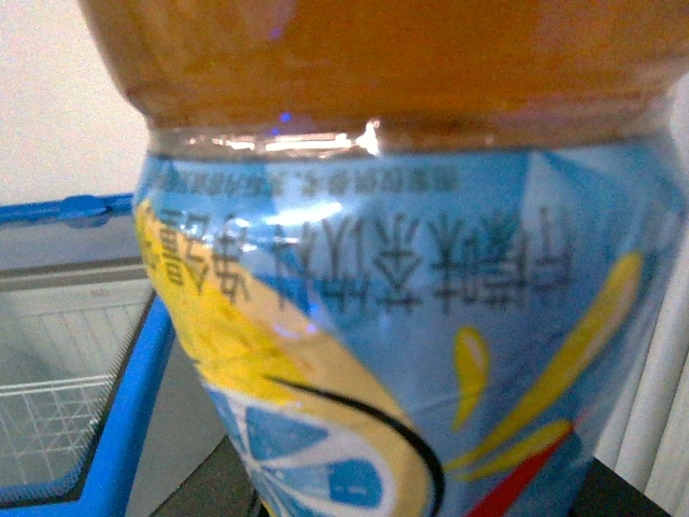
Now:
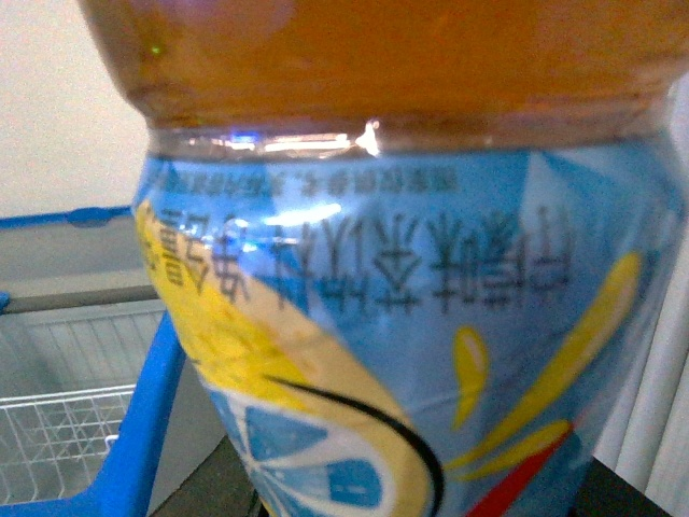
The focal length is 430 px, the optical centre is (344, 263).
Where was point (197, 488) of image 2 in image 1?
on the gripper
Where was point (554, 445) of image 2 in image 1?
on the gripper
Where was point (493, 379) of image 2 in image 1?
on the gripper
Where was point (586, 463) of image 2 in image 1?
on the gripper
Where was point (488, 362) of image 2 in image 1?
on the gripper
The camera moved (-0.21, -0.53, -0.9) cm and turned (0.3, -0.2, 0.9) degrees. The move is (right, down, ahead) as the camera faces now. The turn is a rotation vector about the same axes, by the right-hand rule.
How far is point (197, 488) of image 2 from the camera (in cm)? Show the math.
Match in image 1: it moves with the camera, so can't triangulate
Depth ≈ 6.0 cm
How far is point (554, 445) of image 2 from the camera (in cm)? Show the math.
Match in image 1: it moves with the camera, so can't triangulate
Depth ≈ 6.7 cm
